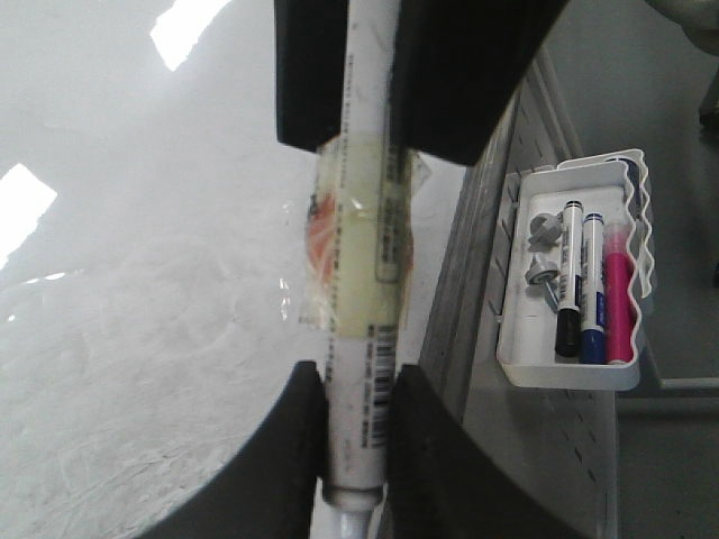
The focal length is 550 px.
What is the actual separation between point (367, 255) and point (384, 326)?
0.59 inches

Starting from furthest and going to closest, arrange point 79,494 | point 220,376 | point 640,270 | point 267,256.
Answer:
1. point 640,270
2. point 267,256
3. point 220,376
4. point 79,494

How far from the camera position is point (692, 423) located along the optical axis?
1017 millimetres

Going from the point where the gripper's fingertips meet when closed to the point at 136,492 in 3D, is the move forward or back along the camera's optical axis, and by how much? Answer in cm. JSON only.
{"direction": "forward", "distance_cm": 4.7}

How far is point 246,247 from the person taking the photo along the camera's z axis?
224mm

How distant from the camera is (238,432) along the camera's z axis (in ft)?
0.599

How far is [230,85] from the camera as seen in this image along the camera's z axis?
0.888 ft

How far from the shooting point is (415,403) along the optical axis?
95 mm

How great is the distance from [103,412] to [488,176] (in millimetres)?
211

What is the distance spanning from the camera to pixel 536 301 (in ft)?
1.416

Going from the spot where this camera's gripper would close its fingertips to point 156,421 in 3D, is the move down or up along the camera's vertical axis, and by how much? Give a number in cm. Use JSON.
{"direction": "down", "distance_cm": 2.2}

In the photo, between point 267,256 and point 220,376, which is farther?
point 267,256

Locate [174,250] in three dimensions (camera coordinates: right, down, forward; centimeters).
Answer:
(-7.1, 0.1, 21.2)

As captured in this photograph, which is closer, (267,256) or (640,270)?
(267,256)

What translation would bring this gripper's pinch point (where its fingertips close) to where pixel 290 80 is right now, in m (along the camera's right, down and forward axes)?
(-0.017, -0.075, 0.025)

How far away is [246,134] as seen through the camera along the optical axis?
0.845 feet

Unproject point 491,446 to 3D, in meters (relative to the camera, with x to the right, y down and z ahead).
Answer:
(0.092, 0.140, 0.391)

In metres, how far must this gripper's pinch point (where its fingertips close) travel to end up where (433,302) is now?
0.128

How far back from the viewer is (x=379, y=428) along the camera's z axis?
10.9 cm

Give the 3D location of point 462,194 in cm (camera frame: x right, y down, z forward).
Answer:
(5.3, -2.7, 28.6)

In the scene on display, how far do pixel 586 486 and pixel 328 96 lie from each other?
20.97 inches

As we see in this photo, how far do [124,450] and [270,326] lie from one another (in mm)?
63

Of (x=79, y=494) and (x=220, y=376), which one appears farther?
(x=220, y=376)

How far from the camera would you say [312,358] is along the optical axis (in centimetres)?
20.7

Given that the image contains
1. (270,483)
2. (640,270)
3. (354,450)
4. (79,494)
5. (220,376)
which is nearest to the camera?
(270,483)

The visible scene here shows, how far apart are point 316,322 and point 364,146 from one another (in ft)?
0.129

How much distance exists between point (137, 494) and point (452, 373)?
116mm
